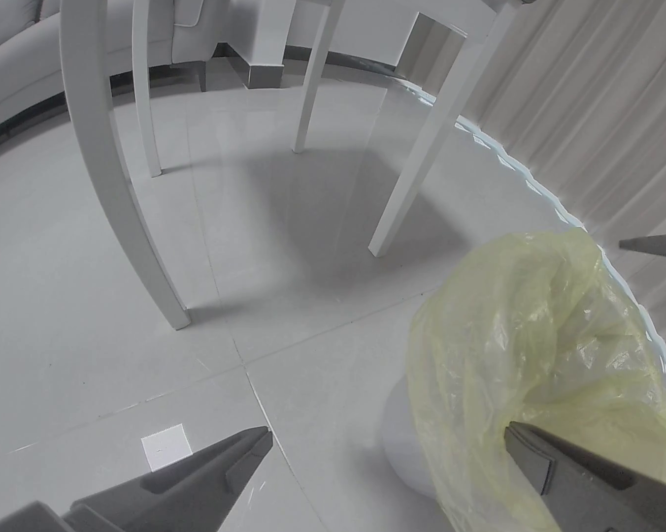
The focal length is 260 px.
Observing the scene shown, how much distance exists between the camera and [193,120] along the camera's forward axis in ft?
2.240

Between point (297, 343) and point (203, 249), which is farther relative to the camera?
point (203, 249)

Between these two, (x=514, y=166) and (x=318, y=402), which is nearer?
(x=318, y=402)

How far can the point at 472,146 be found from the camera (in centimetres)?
114.4

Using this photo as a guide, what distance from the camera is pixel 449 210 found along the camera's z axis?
0.636m

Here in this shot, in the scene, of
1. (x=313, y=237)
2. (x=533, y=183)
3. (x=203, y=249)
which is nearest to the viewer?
(x=203, y=249)

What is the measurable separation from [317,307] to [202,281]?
175 millimetres

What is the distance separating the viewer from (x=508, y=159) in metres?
1.182

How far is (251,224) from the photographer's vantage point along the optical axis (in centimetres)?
45.6

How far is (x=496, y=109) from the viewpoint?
3.824 ft

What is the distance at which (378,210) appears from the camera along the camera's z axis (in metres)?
0.557

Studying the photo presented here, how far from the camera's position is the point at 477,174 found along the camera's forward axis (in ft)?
2.904

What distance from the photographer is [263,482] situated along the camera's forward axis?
0.218 metres

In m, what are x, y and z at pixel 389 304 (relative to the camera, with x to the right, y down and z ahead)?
(0.091, 0.061, 0.401)

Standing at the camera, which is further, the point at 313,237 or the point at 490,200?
the point at 490,200

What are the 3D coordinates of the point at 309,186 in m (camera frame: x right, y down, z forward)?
(-0.054, -0.173, 0.559)

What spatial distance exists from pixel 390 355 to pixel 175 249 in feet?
1.229

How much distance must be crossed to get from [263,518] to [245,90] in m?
1.209

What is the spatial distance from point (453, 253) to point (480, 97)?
4.516 ft

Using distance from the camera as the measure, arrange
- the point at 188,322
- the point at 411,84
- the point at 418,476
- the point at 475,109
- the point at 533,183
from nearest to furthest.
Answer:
1. the point at 418,476
2. the point at 188,322
3. the point at 533,183
4. the point at 475,109
5. the point at 411,84

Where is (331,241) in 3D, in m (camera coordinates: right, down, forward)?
(-0.003, -0.044, 0.465)

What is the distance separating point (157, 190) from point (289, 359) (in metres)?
0.435

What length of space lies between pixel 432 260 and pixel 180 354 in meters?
0.458
